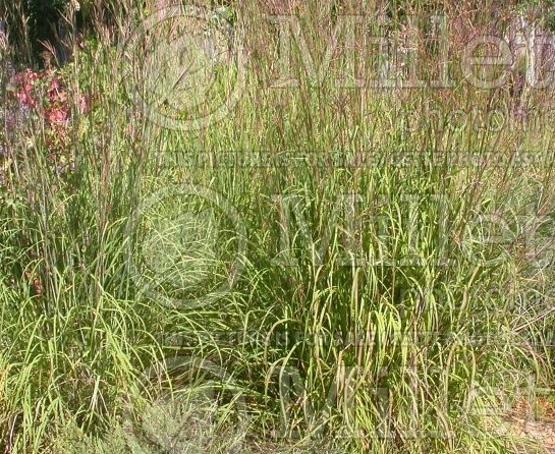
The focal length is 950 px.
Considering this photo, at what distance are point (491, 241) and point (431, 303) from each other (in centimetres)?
36

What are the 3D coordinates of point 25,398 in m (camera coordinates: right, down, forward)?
(-0.99, 0.68, 3.77)

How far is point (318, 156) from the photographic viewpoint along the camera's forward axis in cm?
375

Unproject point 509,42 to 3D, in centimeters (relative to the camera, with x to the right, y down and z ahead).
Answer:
(94, -75, 385)

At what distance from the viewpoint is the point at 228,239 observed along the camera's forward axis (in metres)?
4.15

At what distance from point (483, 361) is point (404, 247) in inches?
22.2

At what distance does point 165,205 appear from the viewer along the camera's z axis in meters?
4.40

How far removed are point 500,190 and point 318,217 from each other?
0.74 m

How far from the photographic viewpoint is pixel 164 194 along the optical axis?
440cm

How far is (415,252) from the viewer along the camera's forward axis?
368 centimetres

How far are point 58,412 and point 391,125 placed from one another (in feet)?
5.82

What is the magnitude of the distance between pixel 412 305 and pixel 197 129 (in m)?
1.52

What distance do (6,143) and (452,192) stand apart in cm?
191

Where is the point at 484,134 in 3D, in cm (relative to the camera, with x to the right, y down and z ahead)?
(81, -36, 370)

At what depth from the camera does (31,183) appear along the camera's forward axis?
4063mm

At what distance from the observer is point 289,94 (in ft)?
12.9

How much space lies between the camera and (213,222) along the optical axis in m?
4.34

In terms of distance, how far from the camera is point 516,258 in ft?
12.2
